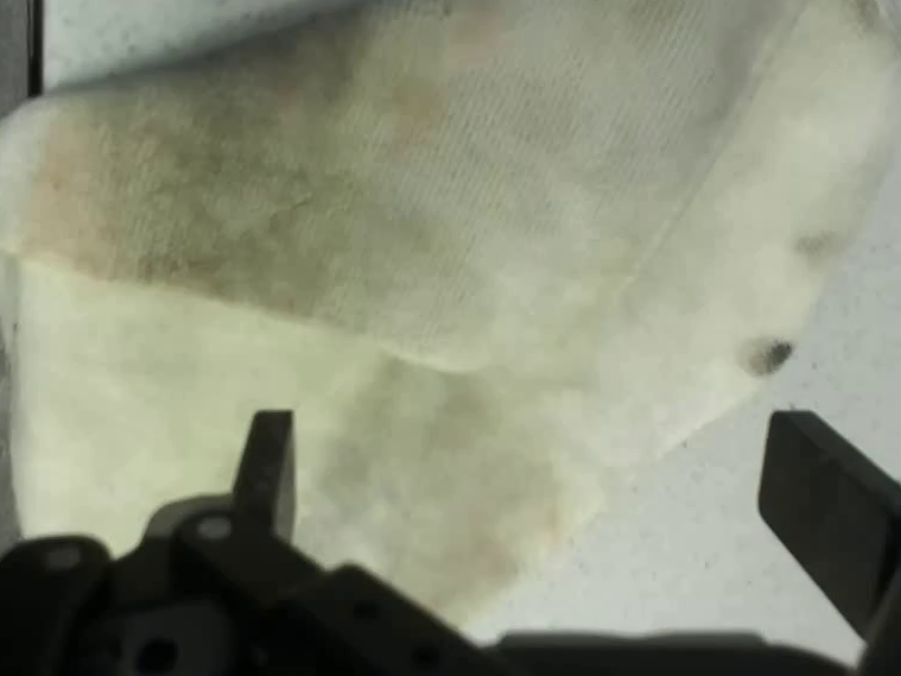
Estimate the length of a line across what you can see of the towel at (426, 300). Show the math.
Real size ≈ 28.0 cm
Endpoints: (10, 437), (888, 150)
Size in pixels = √((888 − 10)² + (437 − 150)²) = 924 px
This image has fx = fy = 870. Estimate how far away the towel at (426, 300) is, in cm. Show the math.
Distance from the camera = focal length × real size ÷ size in pixels = 870 × 28.0 ÷ 924 = 26.4 cm
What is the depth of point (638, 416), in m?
0.302
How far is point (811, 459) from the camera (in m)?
0.143
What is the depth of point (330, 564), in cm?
29.3
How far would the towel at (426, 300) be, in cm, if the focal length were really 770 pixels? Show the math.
Distance from the camera = focal length × real size ÷ size in pixels = 770 × 28.0 ÷ 924 = 23.3 cm
